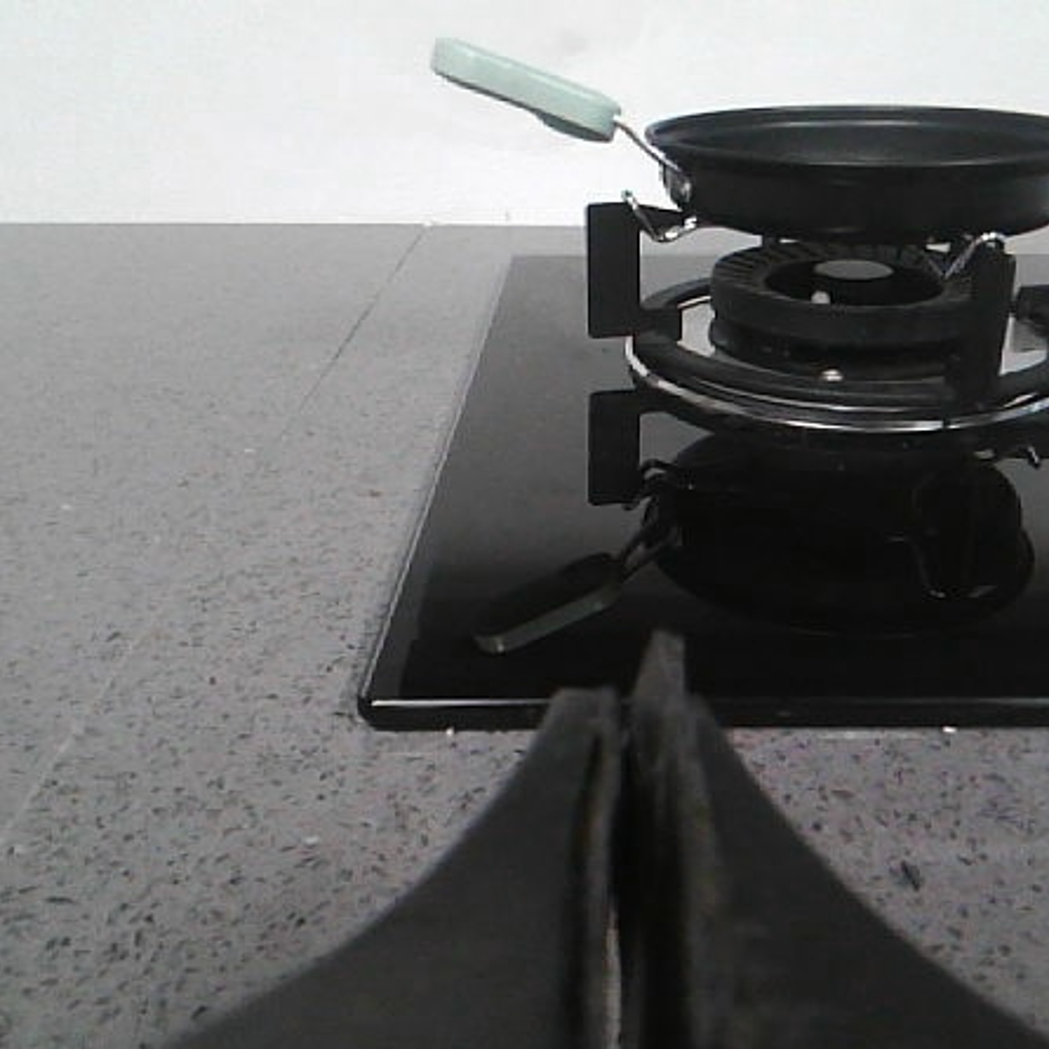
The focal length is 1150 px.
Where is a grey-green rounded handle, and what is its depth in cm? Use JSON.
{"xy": [570, 107], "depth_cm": 38.5}
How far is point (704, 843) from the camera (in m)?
0.087
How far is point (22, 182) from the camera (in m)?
0.687
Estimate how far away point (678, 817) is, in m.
0.093
